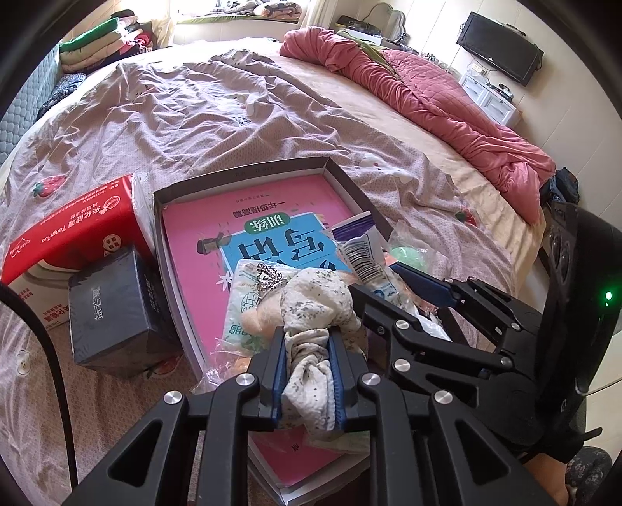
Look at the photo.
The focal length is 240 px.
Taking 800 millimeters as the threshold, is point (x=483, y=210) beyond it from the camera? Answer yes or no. No
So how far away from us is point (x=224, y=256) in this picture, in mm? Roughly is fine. 215 millimeters
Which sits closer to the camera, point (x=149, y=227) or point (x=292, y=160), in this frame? Point (x=149, y=227)
